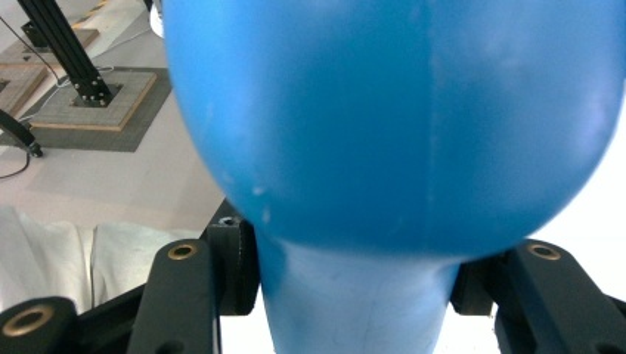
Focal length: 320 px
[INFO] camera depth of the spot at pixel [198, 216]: 42.4 inches
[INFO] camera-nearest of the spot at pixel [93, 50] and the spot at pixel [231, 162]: the spot at pixel [231, 162]
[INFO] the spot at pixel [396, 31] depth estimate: 1.5 inches
